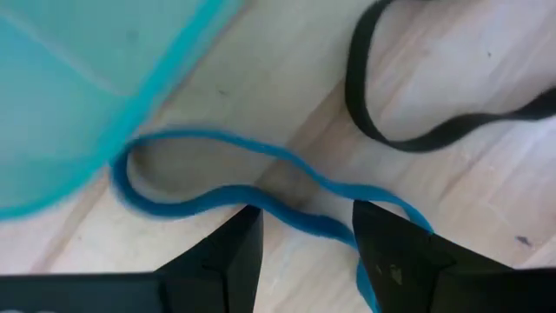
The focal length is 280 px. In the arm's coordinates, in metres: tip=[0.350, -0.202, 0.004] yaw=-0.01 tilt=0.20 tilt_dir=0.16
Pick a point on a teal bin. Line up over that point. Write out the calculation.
Teal bin: pixel (99, 55)
Where the gripper would land: (300, 199)
Gap right in the image ~ -0.068 m
Gap up in the image ~ 0.056 m
Image right, in the arm's axes = (cos(yaw), sin(yaw)) = (cos(-0.01), sin(-0.01)) = (1.000, -0.010)
Image up, in the arm's axes = (-sin(yaw), cos(yaw)) = (0.010, 1.000)
Move = gap right * image right + gap up * image up = -0.068 * (1.000, -0.010) + 0.056 * (0.010, 1.000) = (-0.067, 0.057) m
Goal = tip + move = (0.350, -0.202) + (-0.067, 0.057) = (0.283, -0.145) m
Length of the move = sqrt((-0.067)**2 + 0.057**2) = 0.088 m
Lined up before moving (within 0.02 m)? 0.088 >= 0.02, so no
